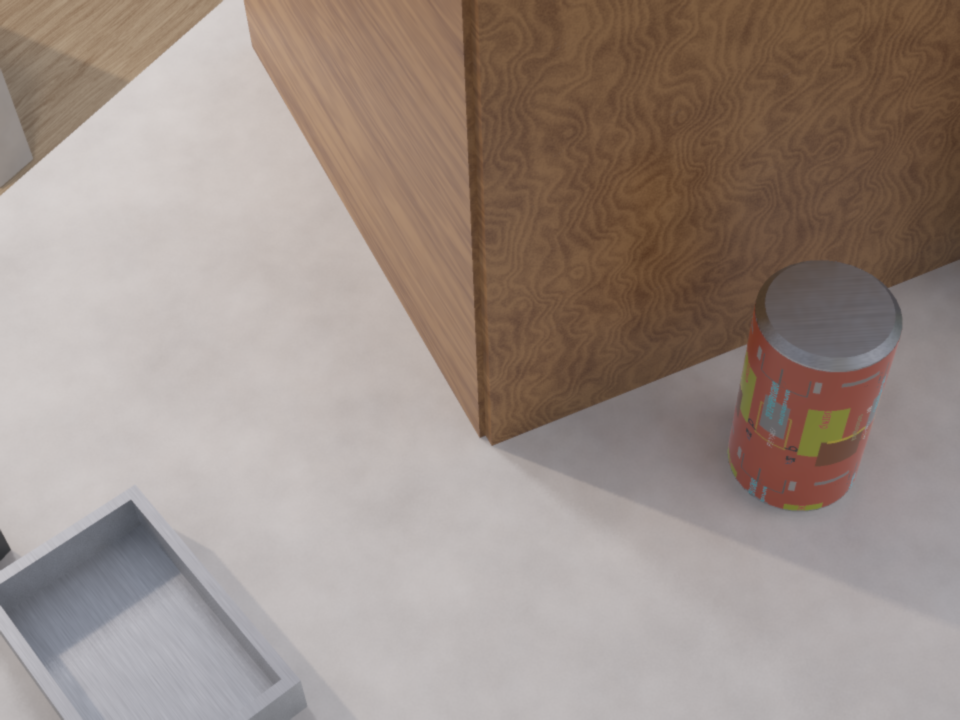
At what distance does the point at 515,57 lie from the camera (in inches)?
22.11

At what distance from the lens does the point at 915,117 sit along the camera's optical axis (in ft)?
2.324

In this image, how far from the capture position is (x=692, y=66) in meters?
0.610

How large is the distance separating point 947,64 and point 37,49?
1817mm

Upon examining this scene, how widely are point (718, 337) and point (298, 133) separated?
1.010ft

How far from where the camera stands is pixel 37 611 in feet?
2.283

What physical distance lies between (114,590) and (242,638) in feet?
0.256

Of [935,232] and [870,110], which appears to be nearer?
[870,110]

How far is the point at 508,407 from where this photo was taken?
2.413 ft

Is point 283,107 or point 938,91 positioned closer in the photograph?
point 938,91

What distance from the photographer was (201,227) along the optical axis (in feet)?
2.822

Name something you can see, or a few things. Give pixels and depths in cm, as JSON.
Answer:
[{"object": "can", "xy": [811, 383], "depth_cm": 64.1}]

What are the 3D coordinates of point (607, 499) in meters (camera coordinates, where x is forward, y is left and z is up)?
(0.732, -0.065, -0.071)

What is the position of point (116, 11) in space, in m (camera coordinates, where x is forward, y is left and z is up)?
(2.279, 0.577, 0.553)

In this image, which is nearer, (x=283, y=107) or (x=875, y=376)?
(x=875, y=376)

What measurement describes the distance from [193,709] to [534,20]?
1.139ft

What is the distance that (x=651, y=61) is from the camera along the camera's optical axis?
1.958 ft

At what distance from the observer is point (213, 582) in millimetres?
677
